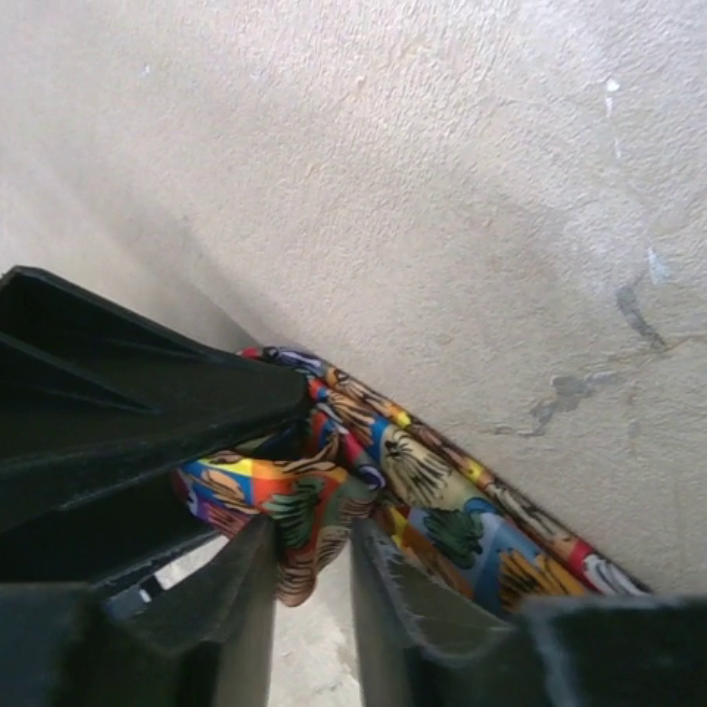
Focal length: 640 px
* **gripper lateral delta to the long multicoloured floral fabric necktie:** 0.5 in right
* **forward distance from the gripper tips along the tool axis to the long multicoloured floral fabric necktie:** 0.5 in
